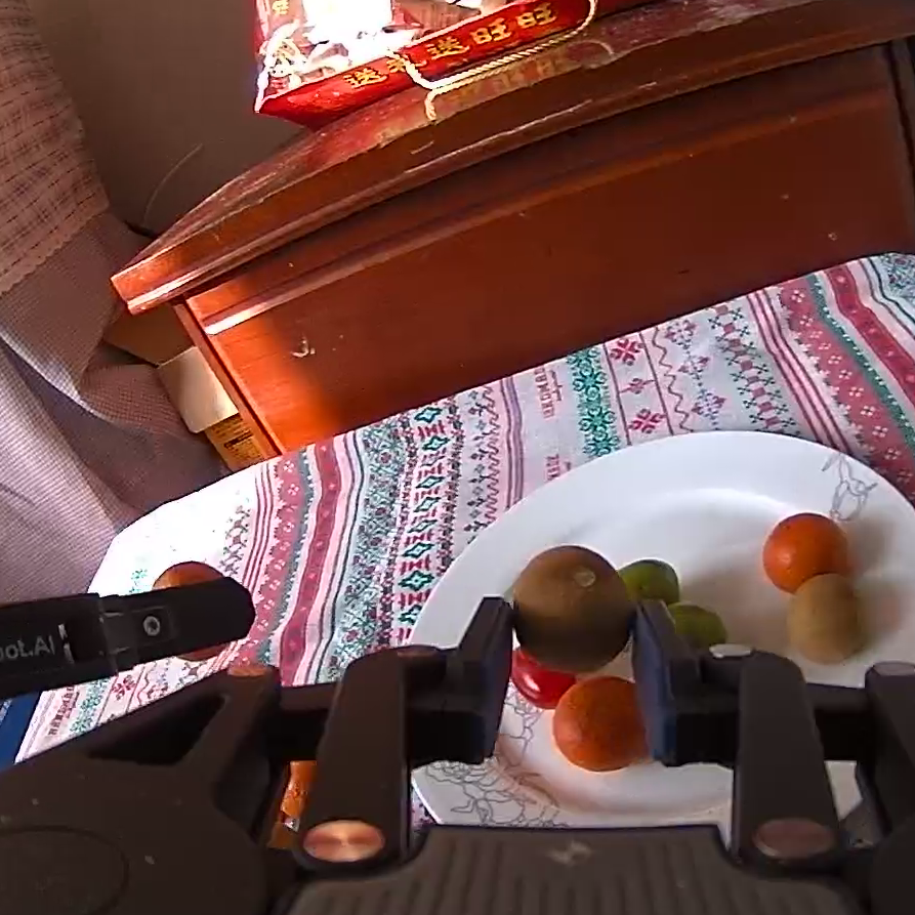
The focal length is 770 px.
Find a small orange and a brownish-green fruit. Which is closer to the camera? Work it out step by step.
Small orange: pixel (808, 546), depth ≈ 24.4 cm
Brownish-green fruit: pixel (575, 607), depth ≈ 13.6 cm
Depths: 13.6 < 24.4
Closer to the camera: brownish-green fruit
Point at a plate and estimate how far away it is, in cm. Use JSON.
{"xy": [694, 500], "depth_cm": 31.3}
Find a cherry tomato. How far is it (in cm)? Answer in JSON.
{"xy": [540, 695], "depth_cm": 25.0}
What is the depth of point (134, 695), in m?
0.34
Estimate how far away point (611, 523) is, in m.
0.32
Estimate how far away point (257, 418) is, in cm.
47.2
